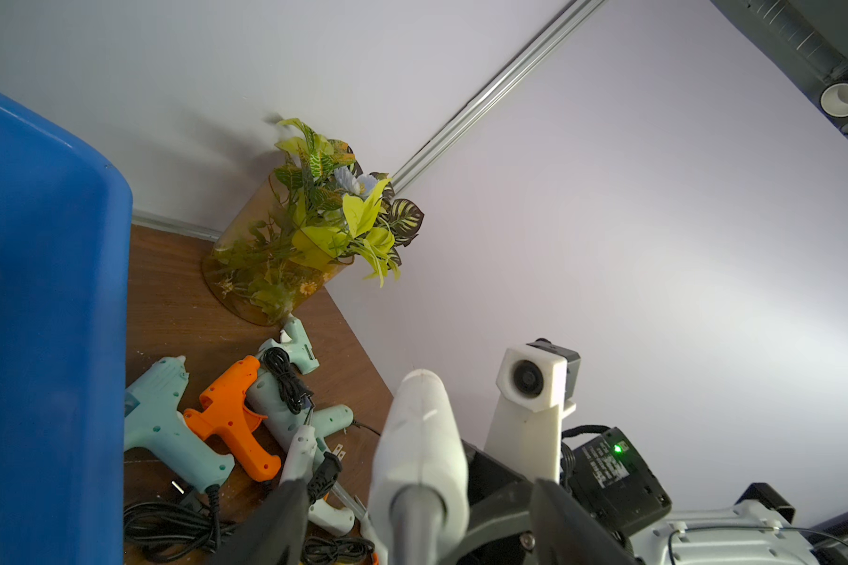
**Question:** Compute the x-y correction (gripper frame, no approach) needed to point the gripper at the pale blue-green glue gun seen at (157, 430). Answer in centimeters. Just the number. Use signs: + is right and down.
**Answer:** -22.0, 12.3

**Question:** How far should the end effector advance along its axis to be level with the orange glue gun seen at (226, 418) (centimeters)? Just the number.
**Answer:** 18.1

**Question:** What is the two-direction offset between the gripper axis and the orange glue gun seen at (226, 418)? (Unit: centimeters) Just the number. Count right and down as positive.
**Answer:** -19.3, 15.6

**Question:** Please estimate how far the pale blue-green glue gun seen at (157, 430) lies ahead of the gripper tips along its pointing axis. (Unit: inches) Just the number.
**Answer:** 5.3

